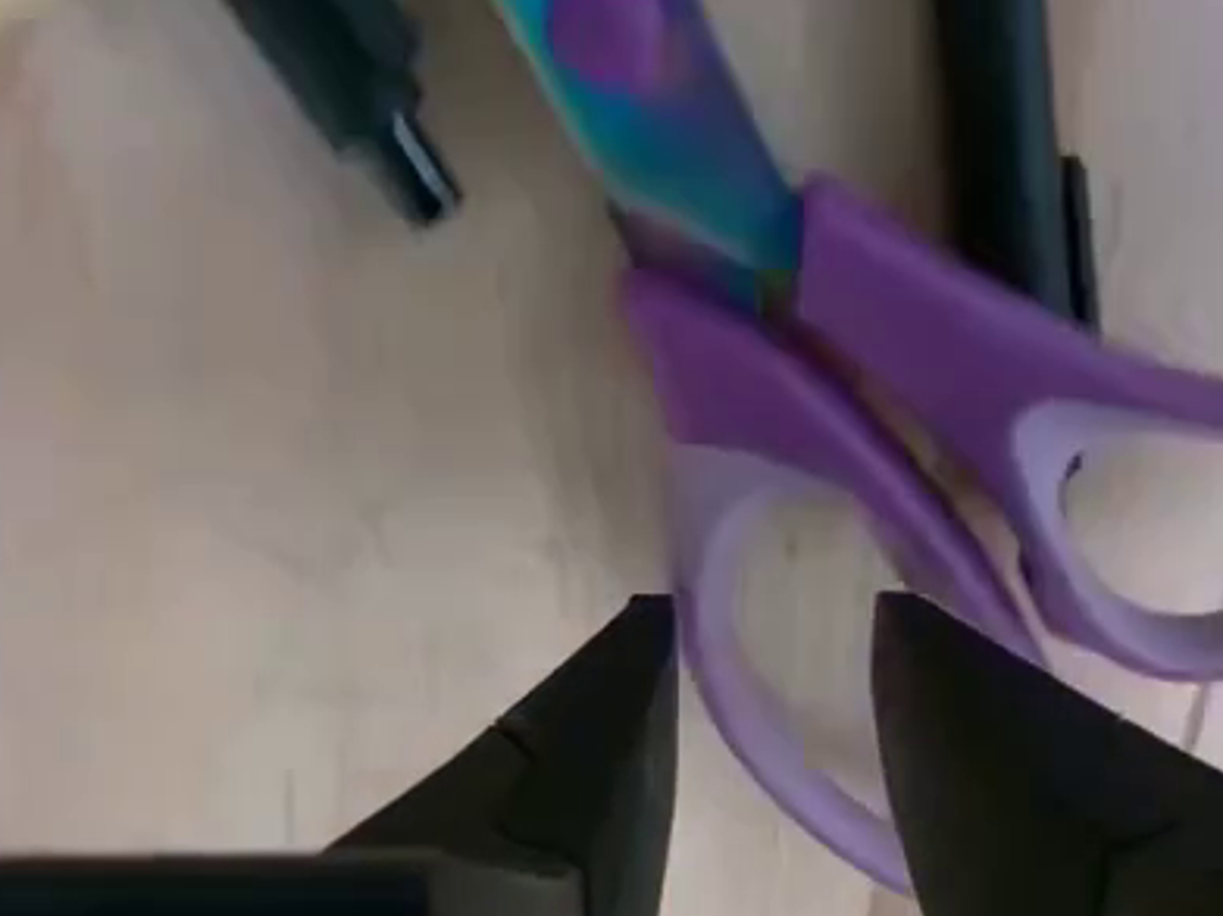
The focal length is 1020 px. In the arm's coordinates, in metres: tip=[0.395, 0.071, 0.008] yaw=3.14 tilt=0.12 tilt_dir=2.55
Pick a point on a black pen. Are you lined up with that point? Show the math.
Black pen: pixel (1011, 173)
Spot straight below the gripper: (770, 568)
Error right in the picture ≈ 0.022 m
Error up in the picture ≈ 0.049 m
Picture right, in the arm's axes = (cos(yaw), sin(yaw)) = (cos(3.14), sin(3.14)) = (-1.000, 0.002)
Picture up, in the arm's axes = (-sin(yaw), cos(yaw)) = (-0.002, -1.000)
Move = error right × picture right + error up × picture up = 0.022 × (-1.000, 0.002) + 0.049 × (-0.002, -1.000) = (-0.022, -0.049) m
Goal = tip + move = (0.395, 0.071) + (-0.022, -0.049) = (0.373, 0.022) m
Distance to move = √((-0.022)² + (-0.049)²) = 0.054 m
Lined up (within 0.02 m)? 0.054 ≥ 0.02, so no
